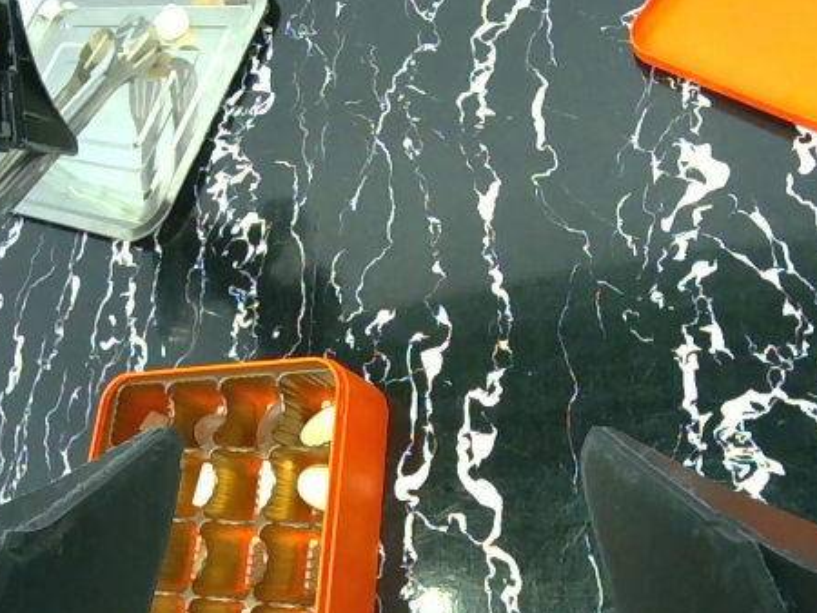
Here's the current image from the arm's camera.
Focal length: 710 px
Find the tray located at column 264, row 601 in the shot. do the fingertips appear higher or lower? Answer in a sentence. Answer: In the shot, the fingertips appear higher than the tray located at column 264, row 601.
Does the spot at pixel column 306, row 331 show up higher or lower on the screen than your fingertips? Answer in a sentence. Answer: The spot at pixel column 306, row 331 is higher in the photo.
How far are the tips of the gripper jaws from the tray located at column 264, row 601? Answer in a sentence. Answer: It measures 28.5cm.
